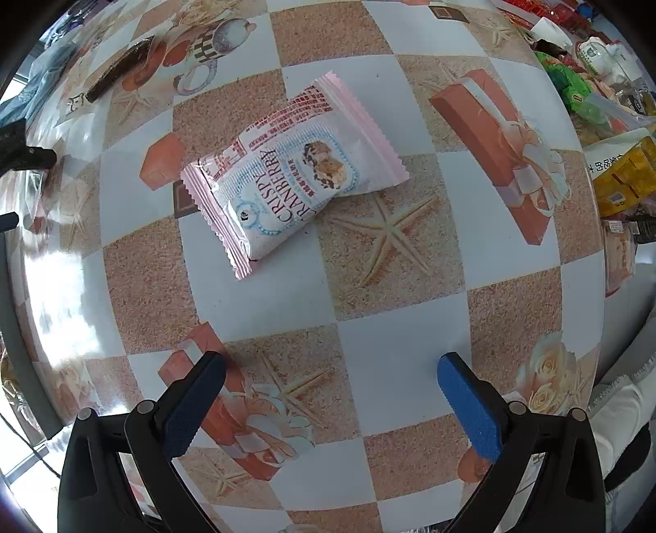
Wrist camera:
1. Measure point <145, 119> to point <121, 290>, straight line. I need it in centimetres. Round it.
12 centimetres
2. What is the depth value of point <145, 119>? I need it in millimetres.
116 millimetres
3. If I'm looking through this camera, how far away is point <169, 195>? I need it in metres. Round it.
0.12 metres
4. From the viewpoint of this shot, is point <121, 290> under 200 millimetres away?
yes
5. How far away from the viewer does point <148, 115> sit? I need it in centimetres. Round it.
12 centimetres
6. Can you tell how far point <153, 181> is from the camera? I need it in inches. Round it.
5 inches
